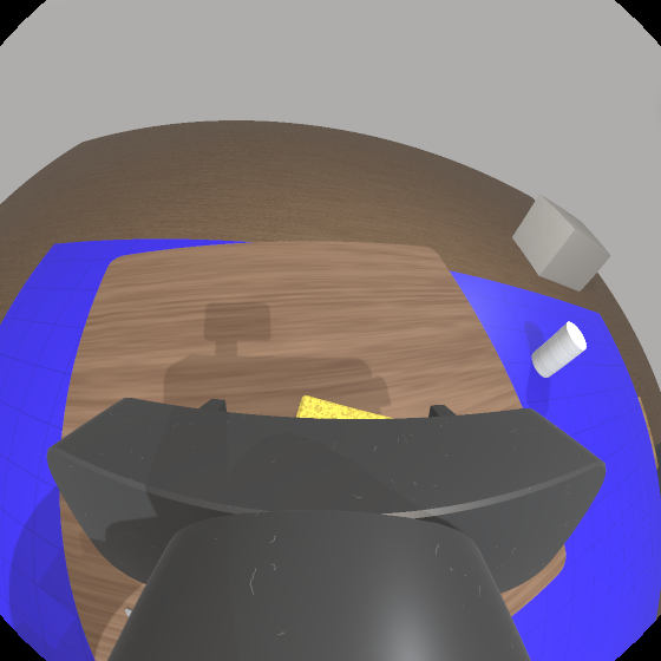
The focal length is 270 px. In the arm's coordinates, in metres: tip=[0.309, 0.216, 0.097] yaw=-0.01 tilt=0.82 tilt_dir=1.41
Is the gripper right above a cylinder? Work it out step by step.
Cylinder: pixel (558, 349)
Spot straight below the gripper: (315, 438)
Offset right in the image ≈ 0.270 m
Offset up in the image ≈ 0.087 m
Image right, in the arm's axes = (cos(yaw), sin(yaw)) = (cos(-0.01), sin(-0.01)) = (1.000, -0.010)
Image up, in the arm's axes = (-sin(yaw), cos(yaw)) = (0.010, 1.000)
Move = offset right * image right + offset up * image up = 0.270 * (1.000, -0.010) + 0.087 * (0.010, 1.000) = (0.271, 0.084) m
New position = tip + move = (0.309, 0.216) + (0.271, 0.084) = (0.580, 0.300) m
Length of the move = sqrt(0.271^2 + 0.084^2) = 0.284 m
Lined up (within 0.02 m)? 0.284 >= 0.02, so no
